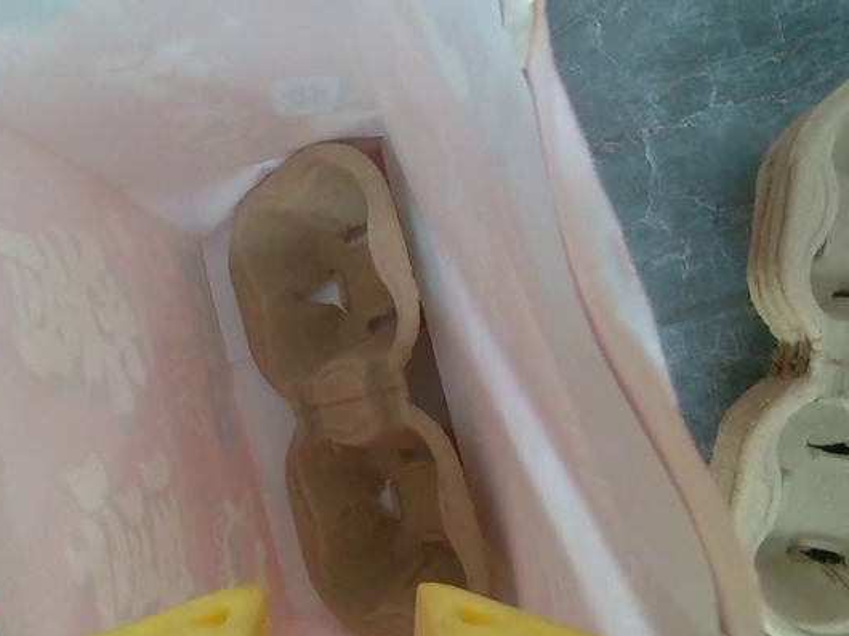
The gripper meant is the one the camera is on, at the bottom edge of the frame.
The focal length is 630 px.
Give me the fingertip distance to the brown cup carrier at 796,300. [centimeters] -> 22.3 cm.
